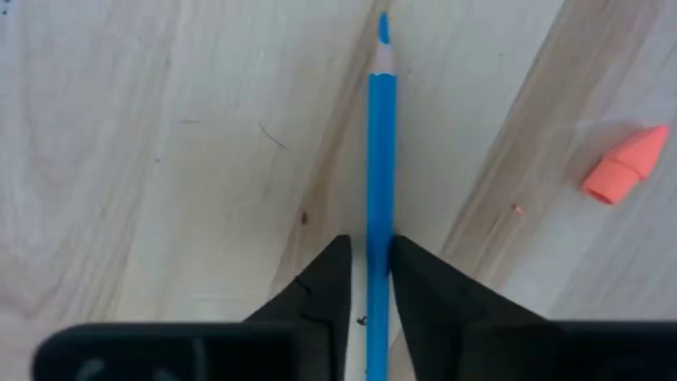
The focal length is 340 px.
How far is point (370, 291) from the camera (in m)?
0.11
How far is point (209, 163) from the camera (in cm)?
9.6
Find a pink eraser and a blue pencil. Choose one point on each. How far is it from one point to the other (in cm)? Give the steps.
Pink eraser: pixel (626, 164), depth ~ 9.2 cm
Blue pencil: pixel (378, 138), depth ~ 9.3 cm
Difference across the image ~ 6.8 cm
Depth difference = 9.3 - 9.2 = 0.1 cm
Total distance = sqrt(difference across the image**2 + depth difference**2) = sqrt(6.8**2 + 0.1**2) = 6.8 cm
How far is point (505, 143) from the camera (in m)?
0.10
